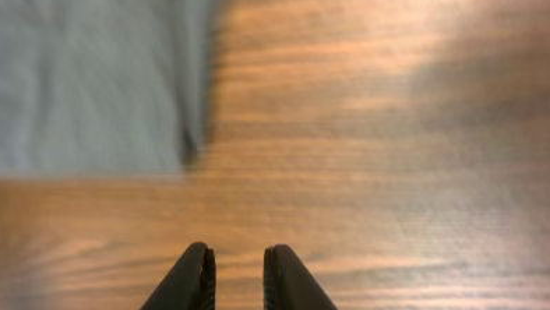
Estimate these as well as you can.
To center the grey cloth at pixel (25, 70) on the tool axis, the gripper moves 17.9 cm left and 6.2 cm down.
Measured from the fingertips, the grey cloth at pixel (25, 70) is 33.9 cm away.
